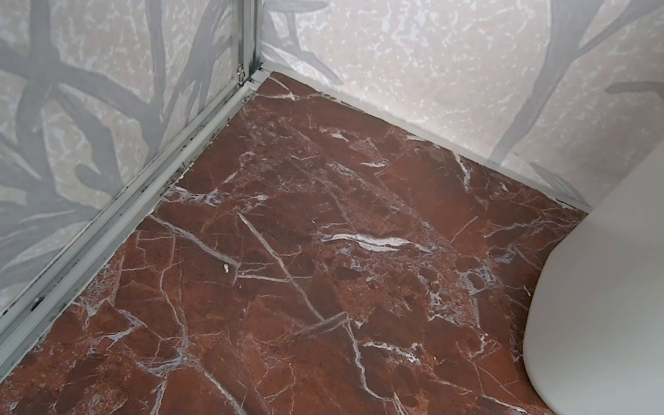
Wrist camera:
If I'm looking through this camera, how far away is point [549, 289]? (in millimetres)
377 mm.
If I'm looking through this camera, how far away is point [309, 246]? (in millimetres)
403 mm.
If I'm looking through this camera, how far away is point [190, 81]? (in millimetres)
510 mm.
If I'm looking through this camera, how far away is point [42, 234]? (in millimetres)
369 mm.
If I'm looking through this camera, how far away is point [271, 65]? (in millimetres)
589 mm.
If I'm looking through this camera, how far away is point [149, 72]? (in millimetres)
432 mm.
